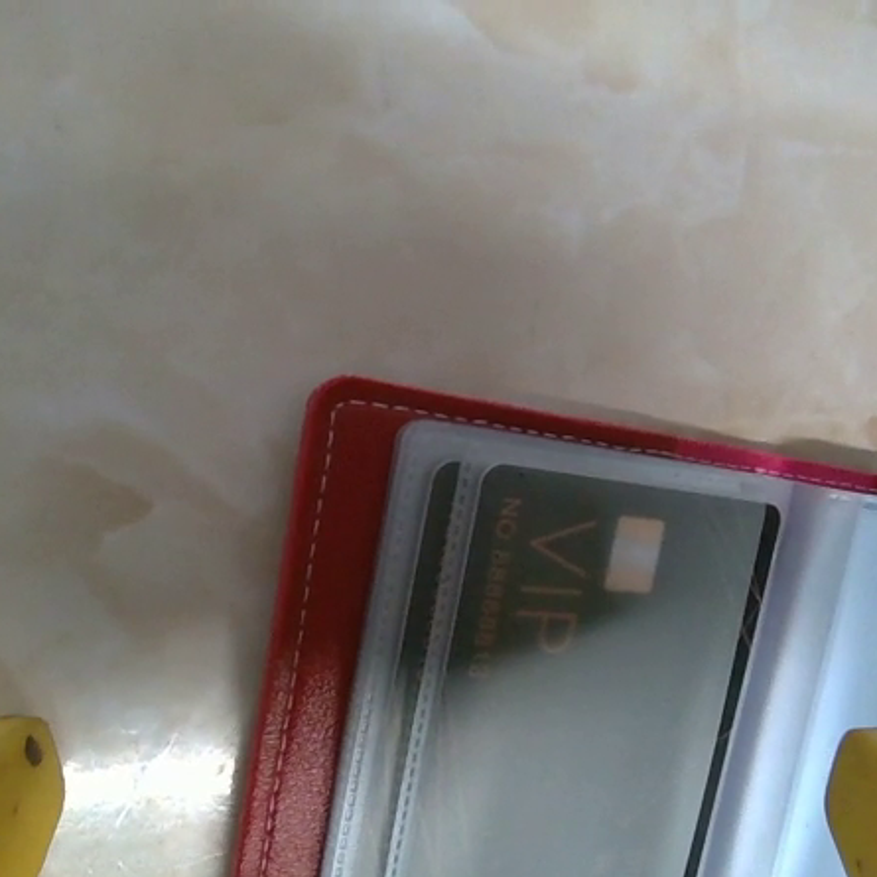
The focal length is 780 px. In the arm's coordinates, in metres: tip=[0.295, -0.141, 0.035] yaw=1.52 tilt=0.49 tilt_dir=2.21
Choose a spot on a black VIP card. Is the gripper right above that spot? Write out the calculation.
Black VIP card: at (558, 812)
Going straight down, the gripper lands at: (402, 710)
Gap right in the image: about 0.025 m
Gap up in the image: about -0.020 m
Image right, in the arm's axes = (cos(yaw), sin(yaw)) = (cos(1.52), sin(1.52)) = (0.051, 0.999)
Image up, in the arm's axes = (-sin(yaw), cos(yaw)) = (-0.999, 0.051)
Move = gap right * image right + gap up * image up = 0.025 * (0.051, 0.999) + (-0.020) * (-0.999, 0.051) = (0.021, 0.024) m
Goal = tip + move = (0.295, -0.141) + (0.021, 0.024) = (0.316, -0.117) m
Length of the move = sqrt(0.021^2 + 0.024^2) = 0.032 m
Lined up (within 0.02 m)? 0.032 >= 0.02, so no
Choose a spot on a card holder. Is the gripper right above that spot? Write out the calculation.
Card holder: at (838, 513)
Going straight down, the gripper lands at: (402, 710)
Gap right in the image: about 0.074 m
Gap up in the image: about 0.025 m
Image right, in the arm's axes = (cos(yaw), sin(yaw)) = (cos(1.52), sin(1.52)) = (0.051, 0.999)
Image up, in the arm's axes = (-sin(yaw), cos(yaw)) = (-0.999, 0.051)
Move = gap right * image right + gap up * image up = 0.074 * (0.051, 0.999) + 0.025 * (-0.999, 0.051) = (-0.021, 0.075) m
Goal = tip + move = (0.295, -0.141) + (-0.021, 0.075) = (0.274, -0.066) m
Length of the move = sqrt((-0.021)^2 + 0.075^2) = 0.078 m
Lined up (within 0.02 m)? 0.078 >= 0.02, so no
